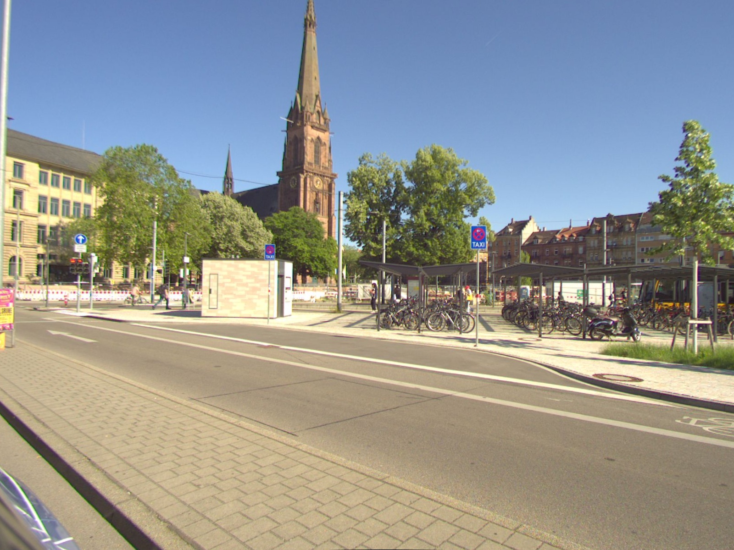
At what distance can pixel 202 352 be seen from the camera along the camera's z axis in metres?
11.1

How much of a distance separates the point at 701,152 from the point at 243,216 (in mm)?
69676

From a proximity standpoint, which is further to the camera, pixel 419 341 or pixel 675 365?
pixel 419 341

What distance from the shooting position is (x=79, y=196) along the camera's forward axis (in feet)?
253

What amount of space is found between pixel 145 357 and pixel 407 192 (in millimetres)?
60886

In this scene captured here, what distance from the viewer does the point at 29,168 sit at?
227 ft

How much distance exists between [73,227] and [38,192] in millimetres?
14861

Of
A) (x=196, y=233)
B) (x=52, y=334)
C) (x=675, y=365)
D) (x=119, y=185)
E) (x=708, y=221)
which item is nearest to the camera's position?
(x=675, y=365)

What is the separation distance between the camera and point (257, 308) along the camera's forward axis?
22.4 metres

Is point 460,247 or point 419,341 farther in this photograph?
point 460,247

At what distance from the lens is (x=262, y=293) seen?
22373 mm

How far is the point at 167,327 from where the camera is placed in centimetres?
1841

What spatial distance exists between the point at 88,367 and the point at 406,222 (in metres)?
57.4

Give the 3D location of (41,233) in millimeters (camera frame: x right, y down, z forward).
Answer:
(-48995, -6148, 71435)

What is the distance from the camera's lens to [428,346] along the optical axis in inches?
483

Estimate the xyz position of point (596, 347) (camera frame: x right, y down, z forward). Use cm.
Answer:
(700, 216, 1363)

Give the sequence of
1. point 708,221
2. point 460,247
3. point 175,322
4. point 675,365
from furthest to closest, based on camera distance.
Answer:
point 460,247 → point 175,322 → point 708,221 → point 675,365

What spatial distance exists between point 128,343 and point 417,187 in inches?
2080

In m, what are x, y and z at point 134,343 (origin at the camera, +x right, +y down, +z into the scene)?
(-6.36, 1.82, 12.88)

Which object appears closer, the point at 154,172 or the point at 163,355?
the point at 163,355

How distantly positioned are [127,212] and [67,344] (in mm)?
54945

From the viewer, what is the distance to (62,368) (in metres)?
7.70

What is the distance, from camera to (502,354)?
35.1 feet
